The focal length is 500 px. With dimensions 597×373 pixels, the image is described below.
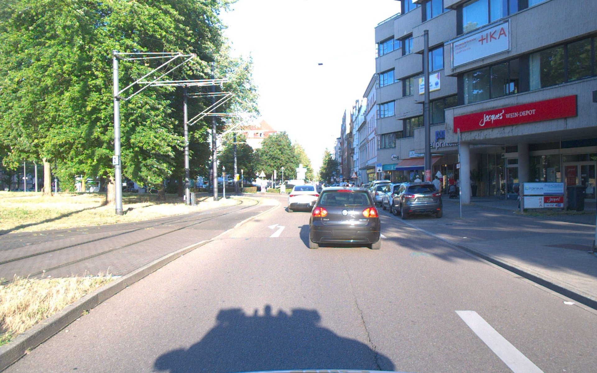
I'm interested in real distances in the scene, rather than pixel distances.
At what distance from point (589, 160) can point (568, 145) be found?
1.64 metres

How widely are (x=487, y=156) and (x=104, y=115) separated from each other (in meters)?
30.9

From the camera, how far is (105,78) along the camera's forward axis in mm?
25384

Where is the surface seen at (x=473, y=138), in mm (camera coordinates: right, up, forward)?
(9605, 2420, 28430)

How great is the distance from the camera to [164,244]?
12.9 m

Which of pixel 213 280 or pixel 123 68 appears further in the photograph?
pixel 123 68

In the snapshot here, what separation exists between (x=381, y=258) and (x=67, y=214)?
54.9 ft

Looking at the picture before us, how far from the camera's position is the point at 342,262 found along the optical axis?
10.2 metres

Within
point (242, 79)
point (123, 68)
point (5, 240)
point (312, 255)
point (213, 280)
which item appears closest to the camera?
point (213, 280)

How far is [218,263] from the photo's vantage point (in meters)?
10.0

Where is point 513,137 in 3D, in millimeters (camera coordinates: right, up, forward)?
(11420, 2370, 27324)

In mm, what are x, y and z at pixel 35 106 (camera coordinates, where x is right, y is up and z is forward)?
(-13968, 3830, 26193)

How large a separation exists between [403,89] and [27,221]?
39378 millimetres

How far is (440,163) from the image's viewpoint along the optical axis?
4740cm

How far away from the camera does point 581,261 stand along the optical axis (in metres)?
9.59

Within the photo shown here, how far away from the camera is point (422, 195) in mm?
21976

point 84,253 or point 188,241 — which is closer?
point 84,253

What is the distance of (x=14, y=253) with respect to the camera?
1140 centimetres

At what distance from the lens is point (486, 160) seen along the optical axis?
42551mm

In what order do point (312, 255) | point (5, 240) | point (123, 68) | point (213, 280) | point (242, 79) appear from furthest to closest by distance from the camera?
point (242, 79)
point (123, 68)
point (5, 240)
point (312, 255)
point (213, 280)

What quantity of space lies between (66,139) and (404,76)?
114 feet

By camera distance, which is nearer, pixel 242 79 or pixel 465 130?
pixel 465 130

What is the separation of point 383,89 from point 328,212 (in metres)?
57.1
